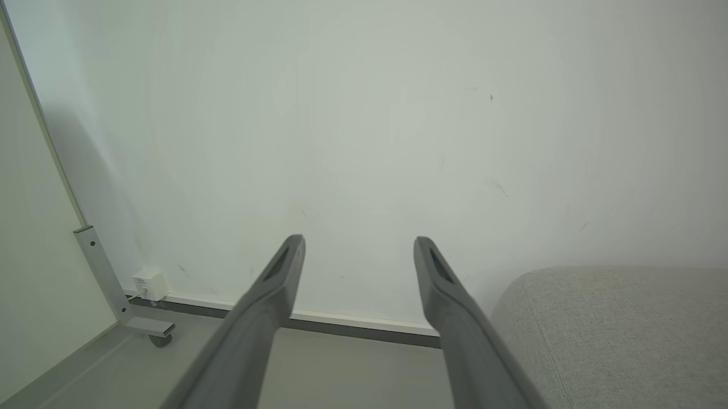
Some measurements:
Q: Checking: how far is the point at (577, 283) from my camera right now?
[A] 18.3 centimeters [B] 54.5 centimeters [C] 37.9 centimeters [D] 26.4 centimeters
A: C
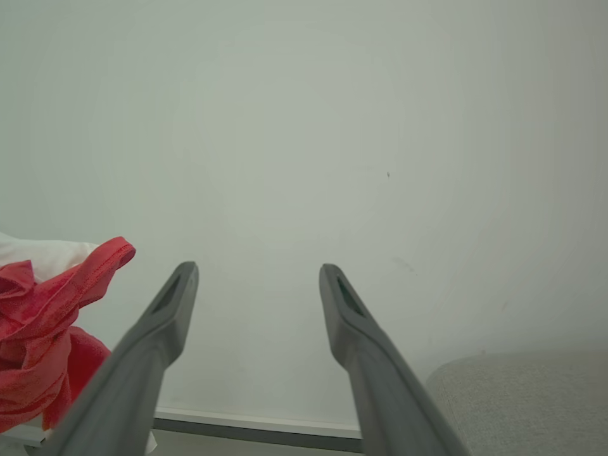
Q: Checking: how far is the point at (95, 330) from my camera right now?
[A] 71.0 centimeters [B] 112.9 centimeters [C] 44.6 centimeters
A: A
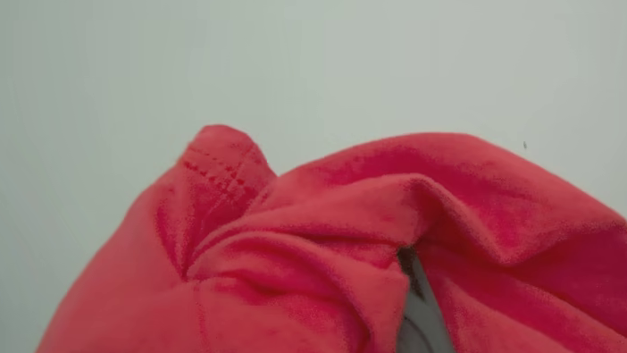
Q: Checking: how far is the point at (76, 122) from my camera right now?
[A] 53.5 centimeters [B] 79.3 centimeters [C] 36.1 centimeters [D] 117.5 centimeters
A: B
